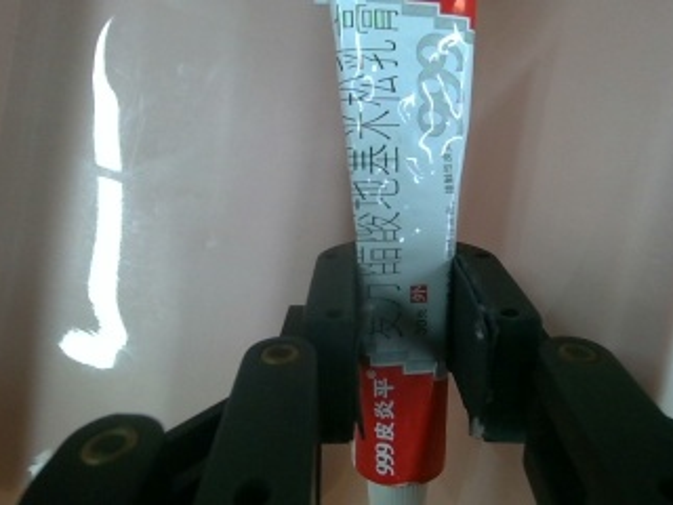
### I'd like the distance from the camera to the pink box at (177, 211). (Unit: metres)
0.167 metres

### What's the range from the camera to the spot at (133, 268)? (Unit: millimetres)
167 millimetres

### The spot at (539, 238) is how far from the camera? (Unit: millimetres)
93 millimetres

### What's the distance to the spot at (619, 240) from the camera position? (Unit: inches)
3.3 inches

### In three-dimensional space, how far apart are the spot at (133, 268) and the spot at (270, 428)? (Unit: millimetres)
128 millimetres

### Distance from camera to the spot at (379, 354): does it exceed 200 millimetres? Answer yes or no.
no

